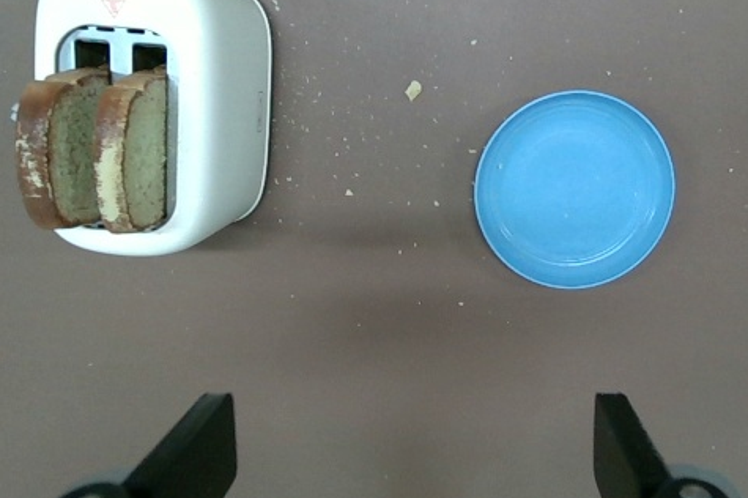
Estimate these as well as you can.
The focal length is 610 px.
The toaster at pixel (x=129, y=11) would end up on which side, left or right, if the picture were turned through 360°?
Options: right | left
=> left
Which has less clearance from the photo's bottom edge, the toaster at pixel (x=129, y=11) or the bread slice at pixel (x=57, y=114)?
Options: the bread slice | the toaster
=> the bread slice
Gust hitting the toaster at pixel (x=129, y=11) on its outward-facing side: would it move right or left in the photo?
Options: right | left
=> right
